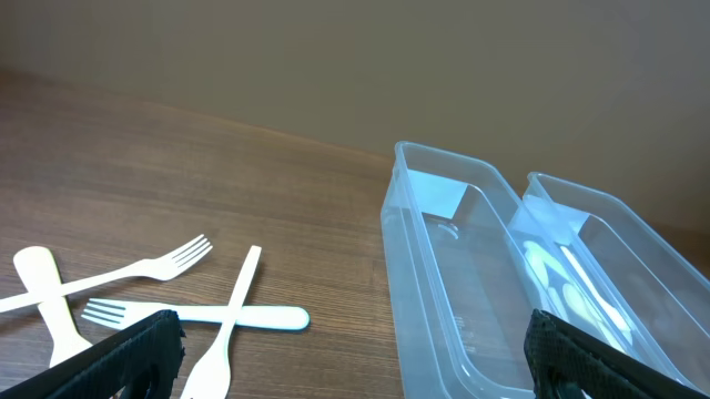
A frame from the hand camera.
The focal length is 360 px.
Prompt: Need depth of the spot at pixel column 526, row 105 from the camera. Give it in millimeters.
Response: 583 millimeters

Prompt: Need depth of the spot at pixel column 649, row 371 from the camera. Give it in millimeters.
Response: 62 millimeters

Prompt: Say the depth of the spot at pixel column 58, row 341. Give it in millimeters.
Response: 229 millimeters

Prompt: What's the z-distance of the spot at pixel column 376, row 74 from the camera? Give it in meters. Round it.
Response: 0.55 meters

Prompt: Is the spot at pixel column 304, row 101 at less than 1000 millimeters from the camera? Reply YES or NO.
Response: YES

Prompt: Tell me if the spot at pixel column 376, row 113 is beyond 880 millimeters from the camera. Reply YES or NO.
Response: NO

